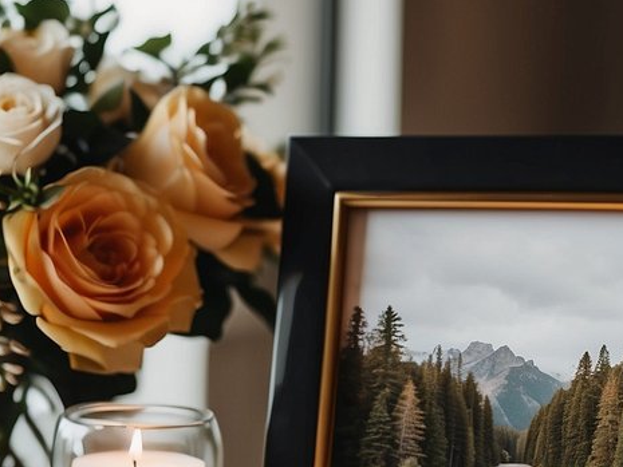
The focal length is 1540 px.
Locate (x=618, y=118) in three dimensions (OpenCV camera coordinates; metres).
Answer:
(0.63, -0.24, 3.18)

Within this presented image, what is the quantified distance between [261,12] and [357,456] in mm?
369

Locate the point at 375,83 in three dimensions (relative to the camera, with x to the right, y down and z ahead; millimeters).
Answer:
(103, -238, 2475)

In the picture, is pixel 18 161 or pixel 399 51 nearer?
pixel 18 161

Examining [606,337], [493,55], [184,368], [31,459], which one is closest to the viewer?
[606,337]

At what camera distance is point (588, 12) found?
9.88 feet

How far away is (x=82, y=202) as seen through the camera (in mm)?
947

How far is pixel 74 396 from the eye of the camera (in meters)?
1.05

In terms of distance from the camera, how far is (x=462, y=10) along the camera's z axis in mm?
2600

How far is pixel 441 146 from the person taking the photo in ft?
3.10

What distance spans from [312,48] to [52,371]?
1596mm

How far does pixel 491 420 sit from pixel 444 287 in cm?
9

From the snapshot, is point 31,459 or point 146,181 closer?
point 146,181

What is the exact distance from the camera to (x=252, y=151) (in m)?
1.09

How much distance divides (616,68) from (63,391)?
2.28 m

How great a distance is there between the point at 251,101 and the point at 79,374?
25 cm

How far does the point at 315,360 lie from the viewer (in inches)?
37.0

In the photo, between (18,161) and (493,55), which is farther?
(493,55)

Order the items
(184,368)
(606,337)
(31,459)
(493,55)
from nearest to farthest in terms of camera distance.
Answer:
(606,337), (31,459), (184,368), (493,55)

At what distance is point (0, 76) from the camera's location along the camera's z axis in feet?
3.24

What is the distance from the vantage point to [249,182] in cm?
102

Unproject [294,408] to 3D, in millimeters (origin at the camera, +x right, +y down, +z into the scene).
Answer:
(-11, 107, 939)

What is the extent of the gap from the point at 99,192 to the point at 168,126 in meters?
0.07
